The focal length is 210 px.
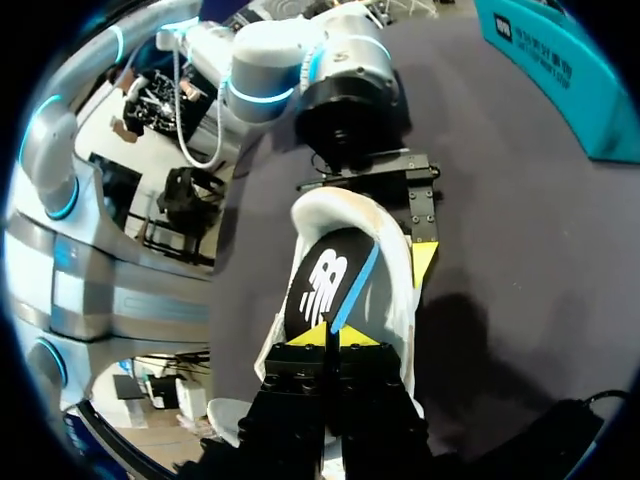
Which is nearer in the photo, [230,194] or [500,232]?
[500,232]

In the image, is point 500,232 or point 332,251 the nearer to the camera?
point 332,251

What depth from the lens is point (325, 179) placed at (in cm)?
19.1

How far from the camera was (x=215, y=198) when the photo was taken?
81.46 inches

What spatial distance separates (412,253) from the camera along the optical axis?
15.5 centimetres

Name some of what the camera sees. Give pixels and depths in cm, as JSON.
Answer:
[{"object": "black insole", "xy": [320, 285], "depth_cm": 11.8}]

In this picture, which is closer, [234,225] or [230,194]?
[234,225]

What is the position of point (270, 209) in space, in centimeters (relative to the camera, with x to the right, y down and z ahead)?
(-9.9, -5.7, 31.7)

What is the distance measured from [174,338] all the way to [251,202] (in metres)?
0.553

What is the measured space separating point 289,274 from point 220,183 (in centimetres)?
226.1

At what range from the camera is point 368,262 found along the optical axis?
111 mm

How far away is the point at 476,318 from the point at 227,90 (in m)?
0.417

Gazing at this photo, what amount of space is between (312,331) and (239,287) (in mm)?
252

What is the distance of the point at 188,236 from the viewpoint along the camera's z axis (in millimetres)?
2123

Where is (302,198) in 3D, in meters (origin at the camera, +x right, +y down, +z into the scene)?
(-0.018, -0.027, 0.115)

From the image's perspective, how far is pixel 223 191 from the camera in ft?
6.697

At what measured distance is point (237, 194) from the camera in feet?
1.271

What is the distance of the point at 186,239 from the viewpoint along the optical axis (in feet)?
7.109
